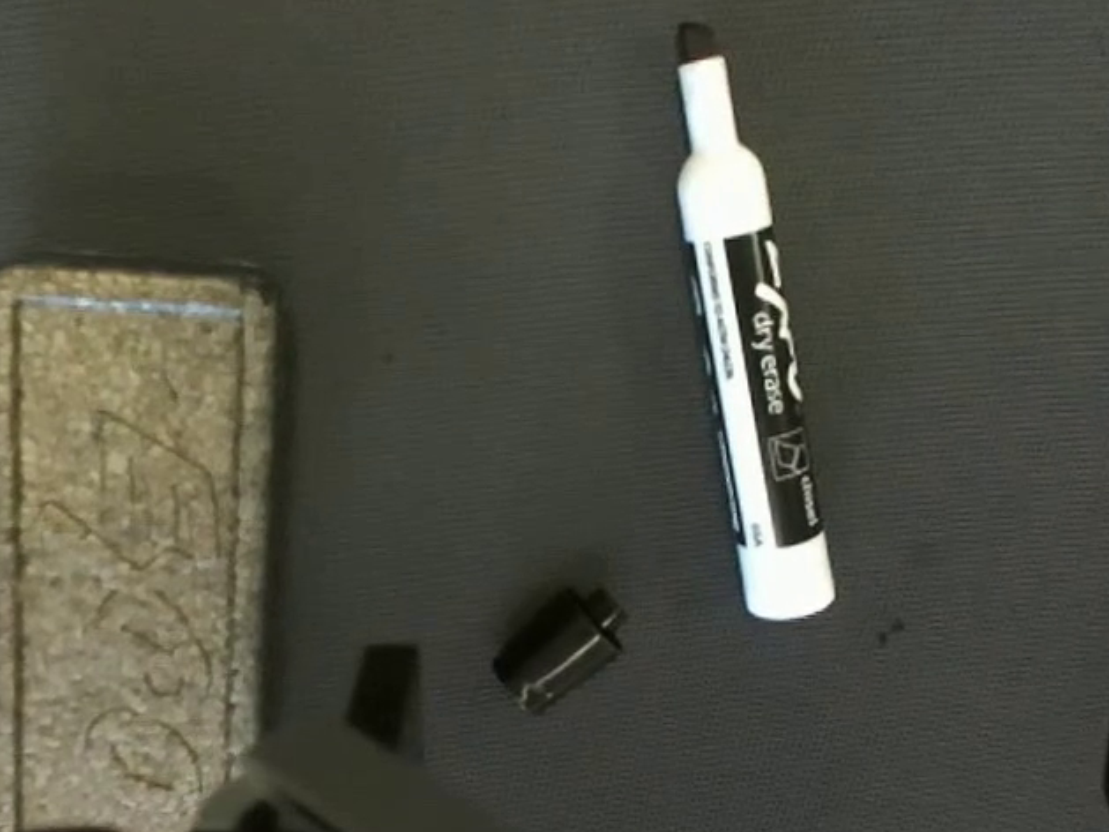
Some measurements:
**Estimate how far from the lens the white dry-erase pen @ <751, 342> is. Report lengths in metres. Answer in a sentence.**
The depth of the white dry-erase pen @ <751, 342> is 0.261 m.

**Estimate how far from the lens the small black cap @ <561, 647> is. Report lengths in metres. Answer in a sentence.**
The depth of the small black cap @ <561, 647> is 0.269 m.

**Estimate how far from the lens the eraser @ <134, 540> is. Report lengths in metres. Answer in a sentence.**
The depth of the eraser @ <134, 540> is 0.241 m.

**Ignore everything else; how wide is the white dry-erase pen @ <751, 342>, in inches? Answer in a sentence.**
A grasp on the white dry-erase pen @ <751, 342> requires a jaw opening of about 0.7 in.

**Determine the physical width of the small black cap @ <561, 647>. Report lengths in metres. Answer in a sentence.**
From the image, the width of the small black cap @ <561, 647> is estimated at 0.019 m.

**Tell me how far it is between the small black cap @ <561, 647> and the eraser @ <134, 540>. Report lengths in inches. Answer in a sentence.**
The direct distance between the small black cap @ <561, 647> and the eraser @ <134, 540> works out to 3.5 in.

